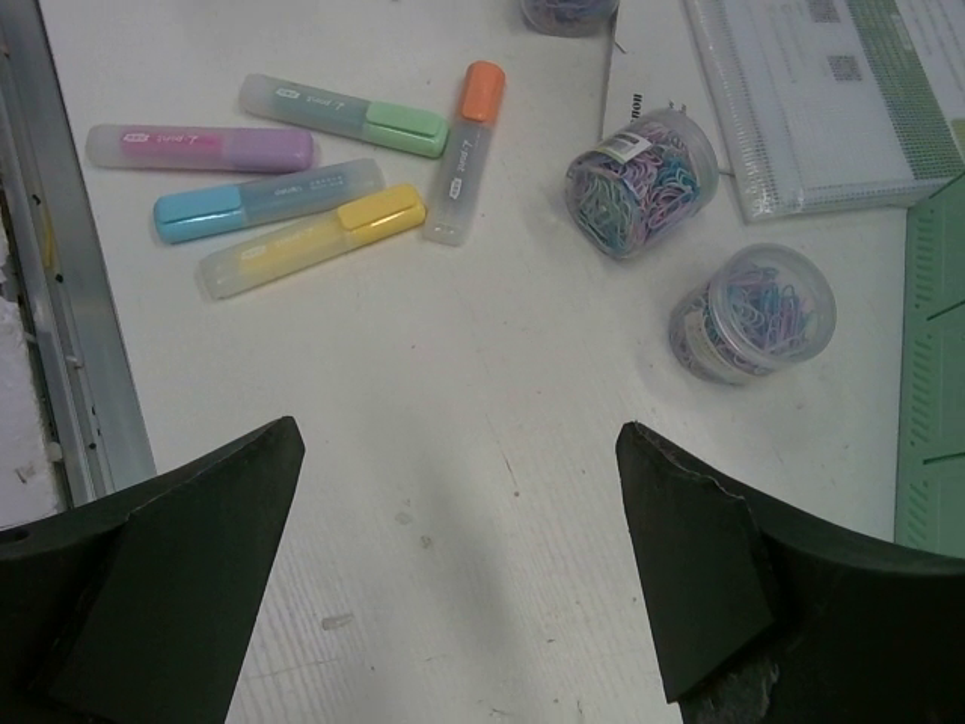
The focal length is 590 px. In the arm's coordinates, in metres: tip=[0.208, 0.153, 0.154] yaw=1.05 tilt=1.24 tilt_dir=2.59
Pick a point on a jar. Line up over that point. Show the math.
Jar: pixel (762, 317)
Going straight down, the gripper lands at: (439, 506)
Error right in the picture ≈ 0.144 m
Error up in the picture ≈ 0.082 m
Picture right, in the arm's axes = (cos(yaw), sin(yaw)) = (cos(1.05), sin(1.05)) = (0.498, 0.867)
Picture up, in the arm's axes = (-sin(yaw), cos(yaw)) = (-0.867, 0.498)
Move = error right × picture right + error up × picture up = 0.144 × (0.498, 0.867) + 0.082 × (-0.867, 0.498) = (0.001, 0.166) m
New position = tip + move = (0.208, 0.153) + (0.001, 0.166) = (0.209, 0.319) m
Length of the move = √(0.001² + 0.166²) = 0.166 m
Lined up before the move (within 0.02 m)? 0.166 ≥ 0.02, so no
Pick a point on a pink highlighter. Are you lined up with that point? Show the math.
Pink highlighter: pixel (115, 147)
Going straight down, the gripper lands at: (439, 506)
Error right in the picture ≈ -0.178 m
Error up in the picture ≈ 0.180 m
Picture right, in the arm's axes = (cos(yaw), sin(yaw)) = (cos(1.05), sin(1.05)) = (0.498, 0.867)
Picture up, in the arm's axes = (-sin(yaw), cos(yaw)) = (-0.867, 0.498)
Move = error right × picture right + error up × picture up = -0.178 × (0.498, 0.867) + 0.180 × (-0.867, 0.498) = (-0.245, -0.065) m
New position = tip + move = (0.208, 0.153) + (-0.245, -0.065) = (-0.037, 0.088) m
Length of the move = √((-0.245)² + (-0.065)²) = 0.253 m
Lined up (within 0.02 m)? 0.253 ≥ 0.02, so no
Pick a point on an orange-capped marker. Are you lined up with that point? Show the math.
Orange-capped marker: pixel (454, 199)
Going straight down, the gripper lands at: (439, 506)
Error right in the picture ≈ 0.003 m
Error up in the picture ≈ 0.158 m
Picture right, in the arm's axes = (cos(yaw), sin(yaw)) = (cos(1.05), sin(1.05)) = (0.498, 0.867)
Picture up, in the arm's axes = (-sin(yaw), cos(yaw)) = (-0.867, 0.498)
Move = error right × picture right + error up × picture up = 0.003 × (0.498, 0.867) + 0.158 × (-0.867, 0.498) = (-0.135, 0.081) m
New position = tip + move = (0.208, 0.153) + (-0.135, 0.081) = (0.073, 0.234) m
Length of the move = √((-0.135)² + 0.081²) = 0.157 m
Lined up (within 0.02 m)? 0.157 ≥ 0.02, so no
